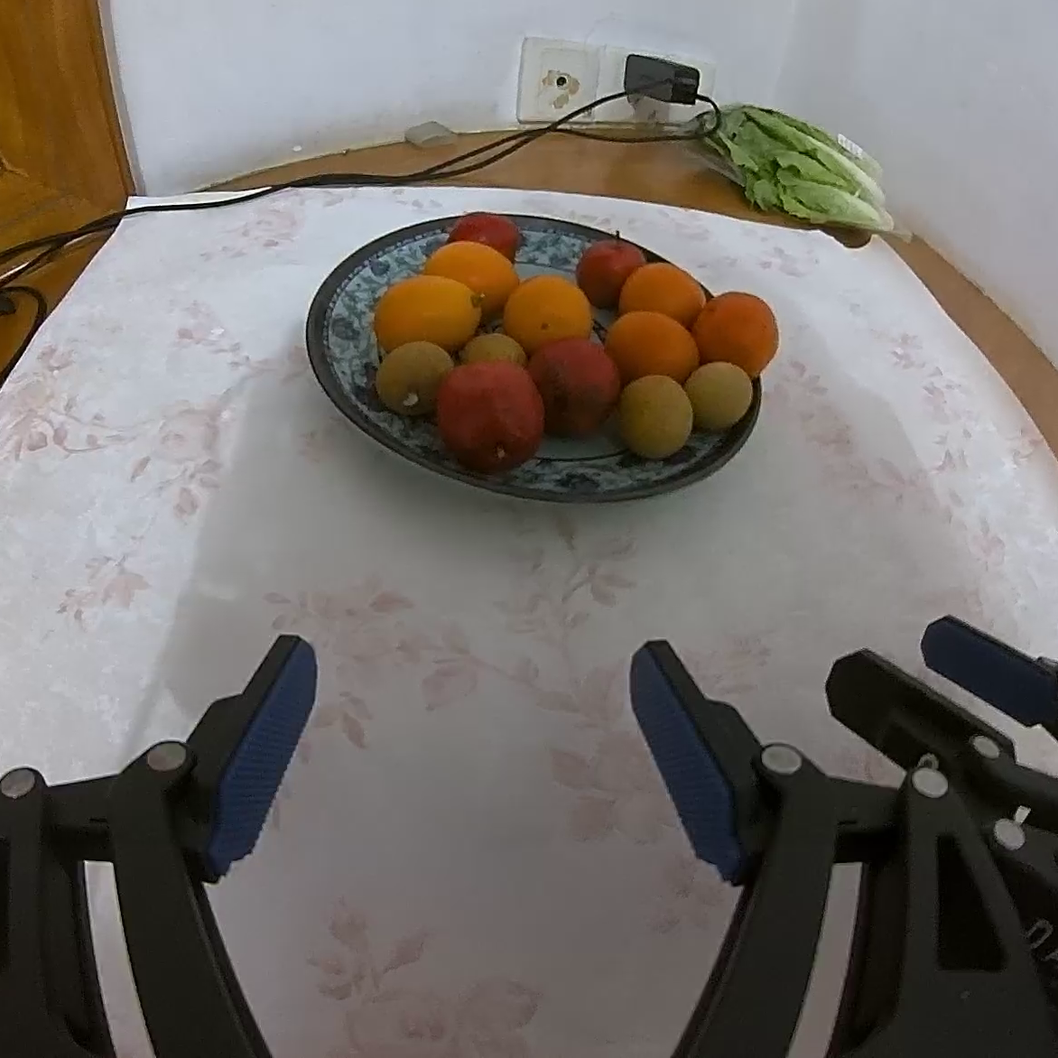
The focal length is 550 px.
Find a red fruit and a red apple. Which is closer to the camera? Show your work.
Red fruit: pixel (490, 408), depth ≈ 15.2 cm
Red apple: pixel (500, 232), depth ≈ 21.4 cm
Comparison: 15.2 < 21.4
Answer: red fruit
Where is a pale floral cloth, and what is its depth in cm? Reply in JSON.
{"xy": [475, 872], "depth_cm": 10.8}
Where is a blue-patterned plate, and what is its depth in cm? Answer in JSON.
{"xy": [595, 468], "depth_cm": 17.2}
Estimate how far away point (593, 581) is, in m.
0.157
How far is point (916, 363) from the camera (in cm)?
24.4
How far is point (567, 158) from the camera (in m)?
0.378
